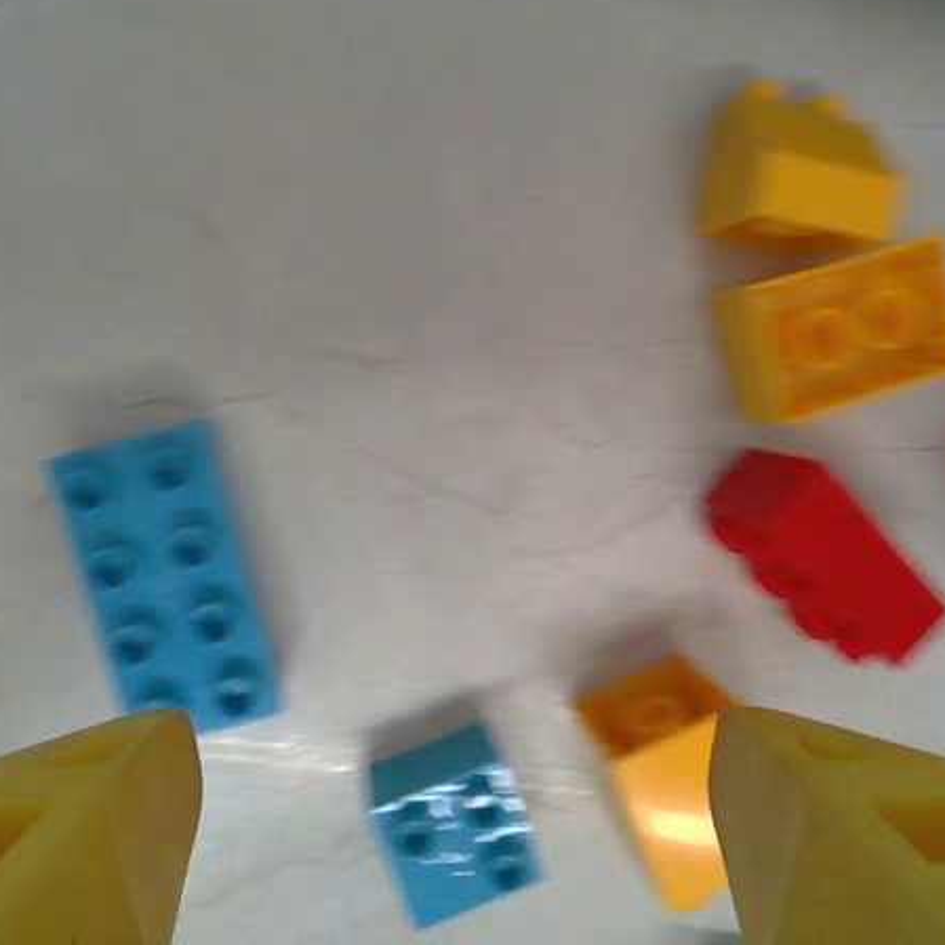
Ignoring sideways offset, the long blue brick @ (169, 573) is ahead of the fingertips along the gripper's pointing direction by 3 in.
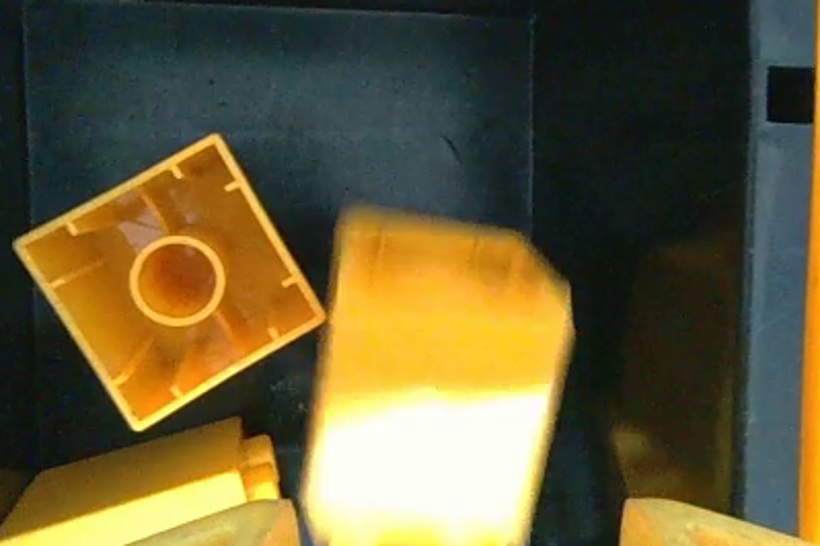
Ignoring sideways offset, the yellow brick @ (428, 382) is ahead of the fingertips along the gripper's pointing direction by 1 in.
